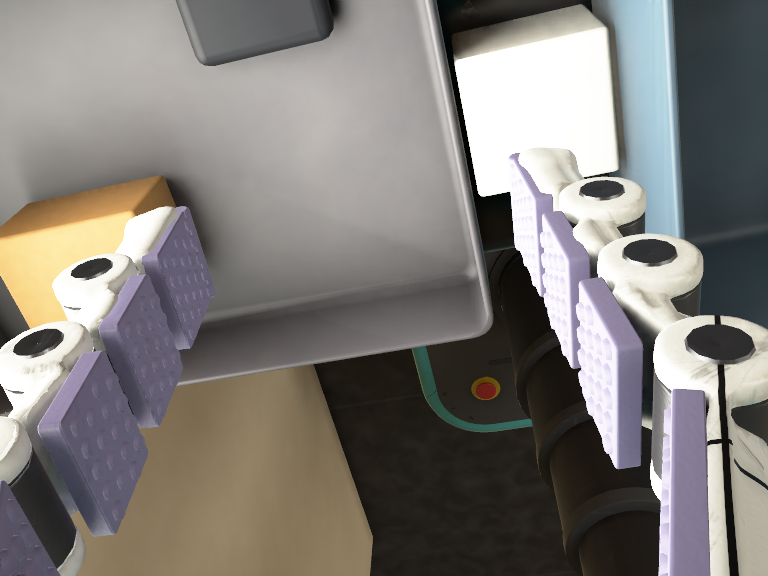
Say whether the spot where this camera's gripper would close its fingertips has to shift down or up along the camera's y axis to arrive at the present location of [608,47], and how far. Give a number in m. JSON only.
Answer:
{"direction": "up", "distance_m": 0.078}

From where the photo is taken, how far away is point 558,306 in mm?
126

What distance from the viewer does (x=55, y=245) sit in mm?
309

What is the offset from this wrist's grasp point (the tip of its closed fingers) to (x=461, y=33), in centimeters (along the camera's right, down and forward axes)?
(3.7, -9.7, 14.7)

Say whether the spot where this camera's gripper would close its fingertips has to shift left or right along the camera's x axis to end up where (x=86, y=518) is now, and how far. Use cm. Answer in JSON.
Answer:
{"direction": "left", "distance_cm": 3.7}

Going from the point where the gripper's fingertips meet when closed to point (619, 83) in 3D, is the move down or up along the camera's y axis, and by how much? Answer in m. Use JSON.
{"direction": "up", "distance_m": 0.068}

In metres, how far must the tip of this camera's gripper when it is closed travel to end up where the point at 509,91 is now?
0.142

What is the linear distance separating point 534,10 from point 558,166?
0.177m

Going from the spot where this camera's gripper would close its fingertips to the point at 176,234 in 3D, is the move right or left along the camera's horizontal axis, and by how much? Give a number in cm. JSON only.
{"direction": "left", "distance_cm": 3.7}

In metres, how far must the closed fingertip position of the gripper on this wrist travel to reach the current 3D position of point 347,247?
0.202

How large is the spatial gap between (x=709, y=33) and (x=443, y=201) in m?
0.127

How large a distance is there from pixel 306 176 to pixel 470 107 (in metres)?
0.094

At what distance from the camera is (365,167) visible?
1.083ft

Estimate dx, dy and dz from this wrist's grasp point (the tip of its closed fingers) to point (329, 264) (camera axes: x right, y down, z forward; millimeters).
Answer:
(-20, -6, 207)

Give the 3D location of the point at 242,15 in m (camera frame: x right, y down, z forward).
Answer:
(-0.055, -0.105, 0.284)

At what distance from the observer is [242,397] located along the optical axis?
1095 mm

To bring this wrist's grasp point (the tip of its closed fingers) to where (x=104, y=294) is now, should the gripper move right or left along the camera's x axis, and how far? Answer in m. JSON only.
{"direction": "left", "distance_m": 0.043}

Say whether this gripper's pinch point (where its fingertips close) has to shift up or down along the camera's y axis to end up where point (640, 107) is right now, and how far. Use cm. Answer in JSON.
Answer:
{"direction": "up", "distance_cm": 5.3}

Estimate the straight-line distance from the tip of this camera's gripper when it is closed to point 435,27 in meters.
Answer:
0.136

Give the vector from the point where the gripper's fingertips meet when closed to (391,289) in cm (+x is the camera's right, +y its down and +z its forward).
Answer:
(1.0, 0.6, 21.1)
